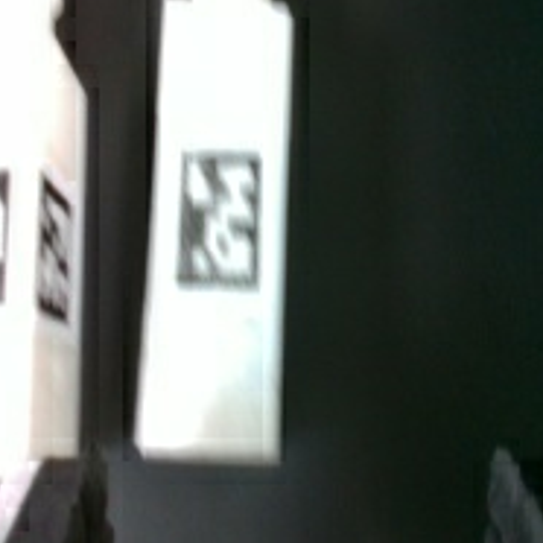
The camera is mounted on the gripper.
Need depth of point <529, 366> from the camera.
About 13.6 cm
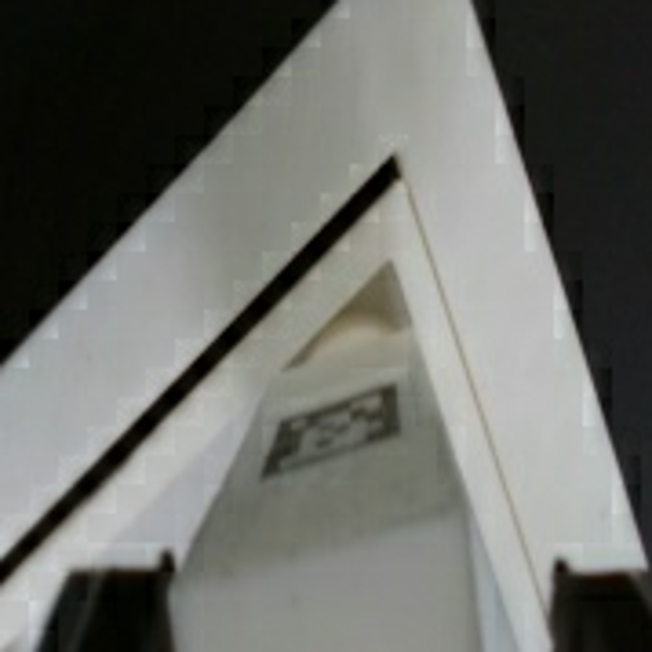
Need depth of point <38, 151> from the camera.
About 14.5 cm
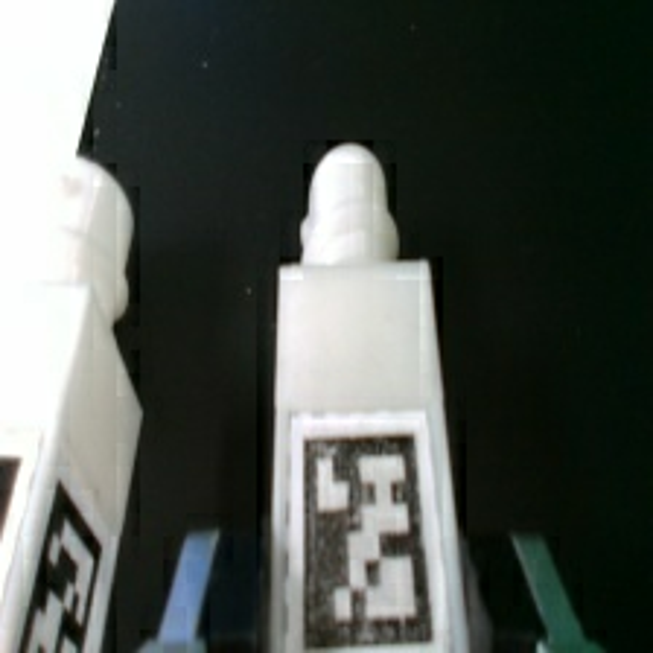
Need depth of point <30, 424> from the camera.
About 7.8 cm
